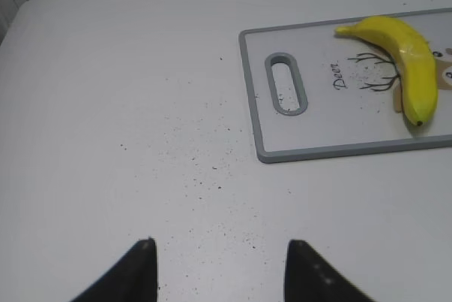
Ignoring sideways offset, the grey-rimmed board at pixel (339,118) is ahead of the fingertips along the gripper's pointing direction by 0.311 meters.
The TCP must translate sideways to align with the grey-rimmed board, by 0.138 meters to the right.
